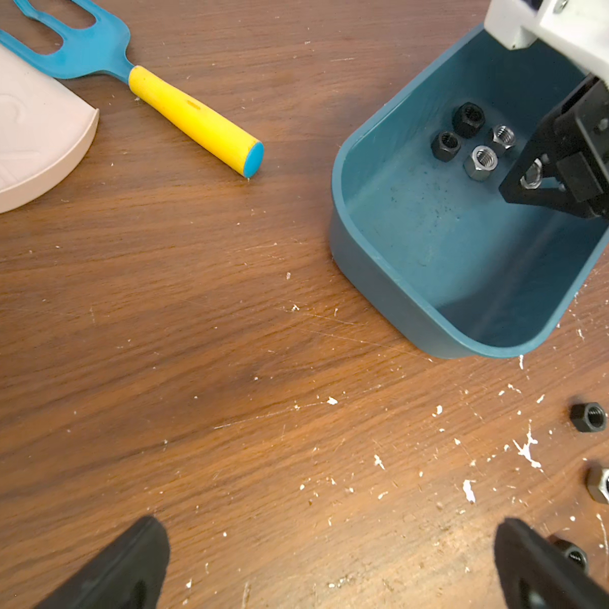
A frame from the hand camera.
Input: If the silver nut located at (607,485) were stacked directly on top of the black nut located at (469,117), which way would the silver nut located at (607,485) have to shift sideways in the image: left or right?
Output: left
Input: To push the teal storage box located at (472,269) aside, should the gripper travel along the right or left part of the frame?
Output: right
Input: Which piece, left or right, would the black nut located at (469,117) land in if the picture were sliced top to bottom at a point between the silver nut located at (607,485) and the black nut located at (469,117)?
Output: left
